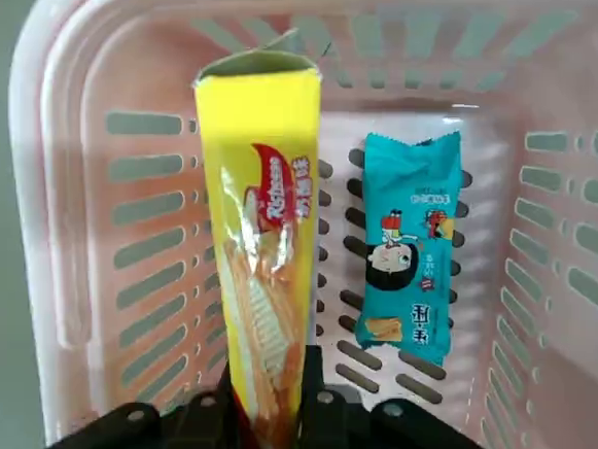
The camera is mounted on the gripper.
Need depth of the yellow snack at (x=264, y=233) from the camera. 4.0 inches
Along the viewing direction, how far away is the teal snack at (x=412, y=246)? 8.3 inches
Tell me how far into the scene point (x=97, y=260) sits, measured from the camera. 5.5 inches
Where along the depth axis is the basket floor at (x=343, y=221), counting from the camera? 10.0 inches
